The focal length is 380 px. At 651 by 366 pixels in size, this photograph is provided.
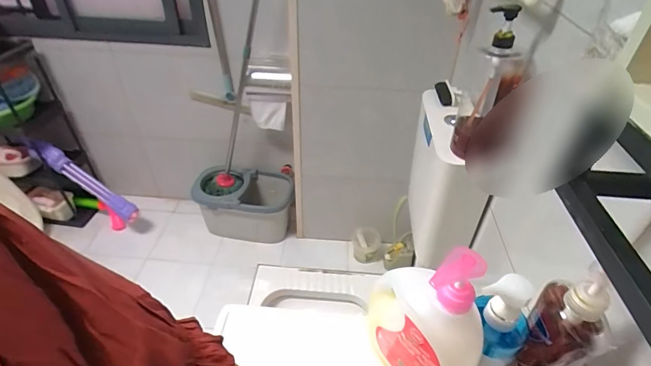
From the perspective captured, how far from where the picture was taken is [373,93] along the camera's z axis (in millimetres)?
1316

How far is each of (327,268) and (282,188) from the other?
0.437m

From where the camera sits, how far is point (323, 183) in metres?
1.674

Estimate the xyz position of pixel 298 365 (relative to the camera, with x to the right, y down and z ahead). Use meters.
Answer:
(-0.037, 0.257, 0.528)

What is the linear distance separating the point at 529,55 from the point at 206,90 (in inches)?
48.04

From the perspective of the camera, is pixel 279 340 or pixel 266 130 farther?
pixel 266 130

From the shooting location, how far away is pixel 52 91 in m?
1.555

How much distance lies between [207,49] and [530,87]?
111.5 centimetres

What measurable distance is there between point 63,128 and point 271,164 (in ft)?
2.971

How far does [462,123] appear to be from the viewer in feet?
2.546

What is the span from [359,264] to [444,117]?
907 millimetres

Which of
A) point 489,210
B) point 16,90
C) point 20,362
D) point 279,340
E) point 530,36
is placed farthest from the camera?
point 16,90

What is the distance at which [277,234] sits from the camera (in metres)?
1.734

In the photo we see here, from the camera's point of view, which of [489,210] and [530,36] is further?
[489,210]

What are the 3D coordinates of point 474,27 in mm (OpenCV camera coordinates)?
(404, -421, 1020)

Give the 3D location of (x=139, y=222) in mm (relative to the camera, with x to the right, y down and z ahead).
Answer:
(-868, 183, 1754)

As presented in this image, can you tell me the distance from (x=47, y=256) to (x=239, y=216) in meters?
1.421

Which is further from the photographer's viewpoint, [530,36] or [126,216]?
[126,216]

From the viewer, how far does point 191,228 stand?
1.779 metres

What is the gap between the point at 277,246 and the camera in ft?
5.804

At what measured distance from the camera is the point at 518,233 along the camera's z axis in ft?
2.677

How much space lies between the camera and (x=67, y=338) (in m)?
0.218

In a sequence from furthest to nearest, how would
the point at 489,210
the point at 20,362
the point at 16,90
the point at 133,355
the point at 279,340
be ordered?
1. the point at 16,90
2. the point at 489,210
3. the point at 279,340
4. the point at 133,355
5. the point at 20,362
